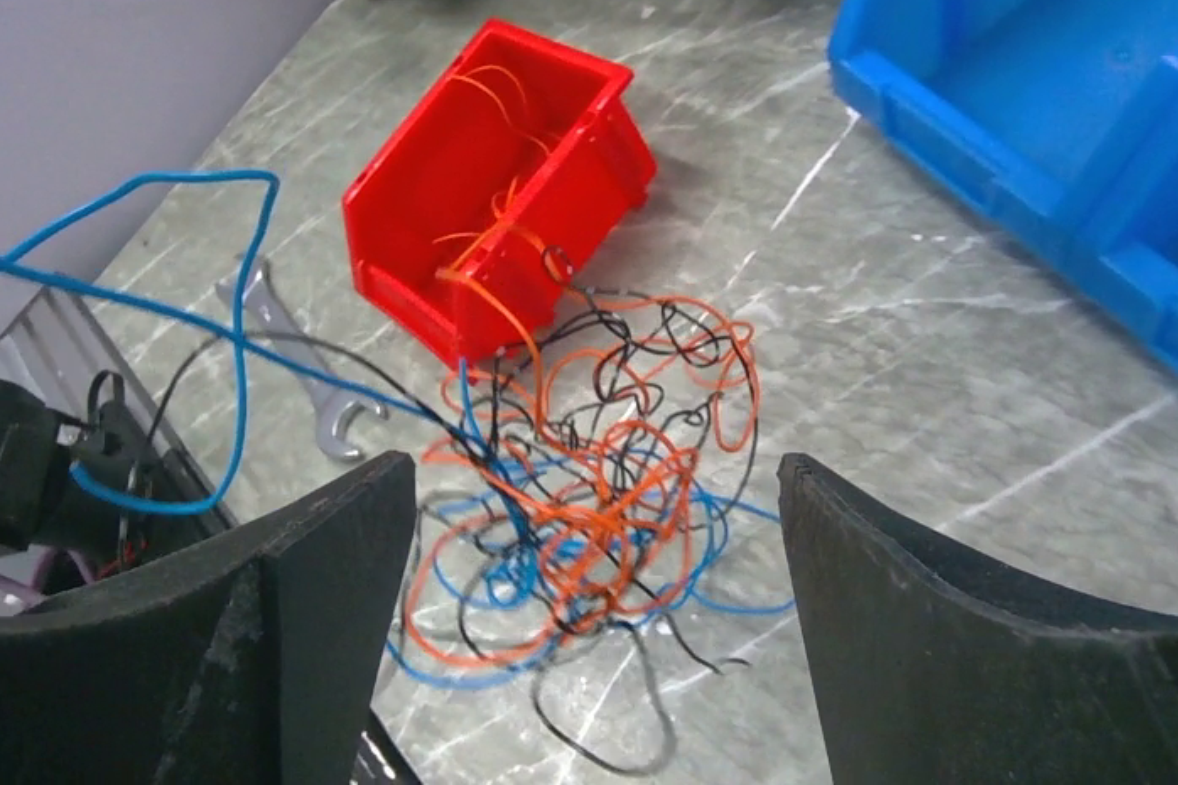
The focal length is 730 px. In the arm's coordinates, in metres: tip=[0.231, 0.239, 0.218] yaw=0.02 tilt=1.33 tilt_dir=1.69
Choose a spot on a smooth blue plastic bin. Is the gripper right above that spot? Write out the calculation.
Smooth blue plastic bin: pixel (1101, 100)
Where the gripper would land: (786, 605)
Error right in the picture ≈ 0.177 m
Error up in the picture ≈ 0.226 m
Picture right, in the arm's axes = (cos(yaw), sin(yaw)) = (cos(0.02), sin(0.02)) = (1.000, 0.020)
Picture up, in the arm's axes = (-sin(yaw), cos(yaw)) = (-0.020, 1.000)
Move = error right × picture right + error up × picture up = 0.177 × (1.000, 0.020) + 0.226 × (-0.020, 1.000) = (0.172, 0.230) m
Target = tip + move = (0.231, 0.239) + (0.172, 0.230) = (0.403, 0.469) m
Distance to move = √(0.172² + 0.230²) = 0.287 m
Lined up (within 0.02 m)? 0.287 ≥ 0.02, so no
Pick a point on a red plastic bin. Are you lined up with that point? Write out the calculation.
Red plastic bin: pixel (510, 169)
Where the gripper would land: (786, 605)
Error right in the picture ≈ -0.152 m
Error up in the picture ≈ 0.283 m
Picture right, in the arm's axes = (cos(yaw), sin(yaw)) = (cos(0.02), sin(0.02)) = (1.000, 0.020)
Picture up, in the arm's axes = (-sin(yaw), cos(yaw)) = (-0.020, 1.000)
Move = error right × picture right + error up × picture up = -0.152 × (1.000, 0.020) + 0.283 × (-0.020, 1.000) = (-0.158, 0.280) m
Target = tip + move = (0.231, 0.239) + (-0.158, 0.280) = (0.073, 0.519) m
Distance to move = √((-0.158)² + 0.280²) = 0.322 m
Lined up (within 0.02 m)? 0.322 ≥ 0.02, so no
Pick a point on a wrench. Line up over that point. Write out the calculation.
Wrench: pixel (336, 404)
Where the gripper would land: (786, 605)
Error right in the picture ≈ -0.269 m
Error up in the picture ≈ 0.134 m
Picture right, in the arm's axes = (cos(yaw), sin(yaw)) = (cos(0.02), sin(0.02)) = (1.000, 0.020)
Picture up, in the arm's axes = (-sin(yaw), cos(yaw)) = (-0.020, 1.000)
Move = error right × picture right + error up × picture up = -0.269 × (1.000, 0.020) + 0.134 × (-0.020, 1.000) = (-0.272, 0.129) m
Target = tip + move = (0.231, 0.239) + (-0.272, 0.129) = (-0.041, 0.368) m
Distance to move = √((-0.272)² + 0.129²) = 0.301 m
Lined up before the move (within 0.02 m)? 0.301 ≥ 0.02, so no
